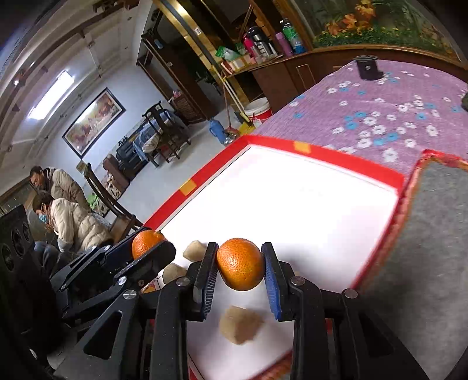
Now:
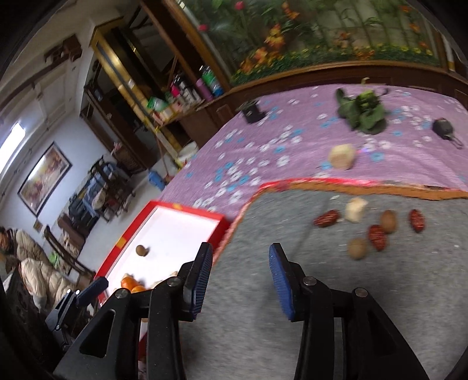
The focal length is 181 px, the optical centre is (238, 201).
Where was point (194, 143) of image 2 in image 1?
[264, 99]
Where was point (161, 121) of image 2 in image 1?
[230, 70]
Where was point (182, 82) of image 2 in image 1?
[256, 35]
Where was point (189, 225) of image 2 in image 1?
[325, 178]
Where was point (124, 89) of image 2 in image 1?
[191, 38]
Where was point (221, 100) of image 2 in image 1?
[303, 57]
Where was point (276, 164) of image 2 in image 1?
[426, 132]
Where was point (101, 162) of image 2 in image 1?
[158, 107]
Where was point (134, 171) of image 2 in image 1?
[193, 120]
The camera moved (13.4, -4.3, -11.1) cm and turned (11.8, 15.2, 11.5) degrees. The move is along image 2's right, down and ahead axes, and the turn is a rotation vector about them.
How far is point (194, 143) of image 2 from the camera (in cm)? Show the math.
Same point in image 1: (264, 99)
Lens distortion: too large to triangulate
Depth by eye ≈ 208.9 cm
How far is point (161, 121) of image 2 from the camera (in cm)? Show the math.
Same point in image 1: (230, 70)
Lens distortion: too large to triangulate
Depth by eye ≈ 185.4 cm
